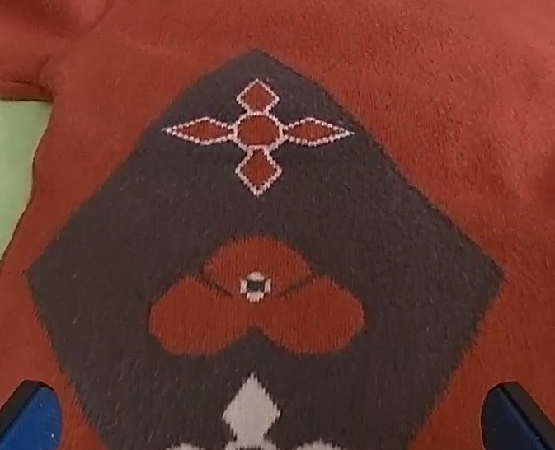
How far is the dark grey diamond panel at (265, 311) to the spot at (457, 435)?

7.4 cm

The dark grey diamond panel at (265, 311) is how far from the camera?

16.7 cm

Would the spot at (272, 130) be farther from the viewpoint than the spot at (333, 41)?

no

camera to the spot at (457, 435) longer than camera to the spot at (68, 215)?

no

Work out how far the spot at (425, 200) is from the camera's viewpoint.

19.0 cm

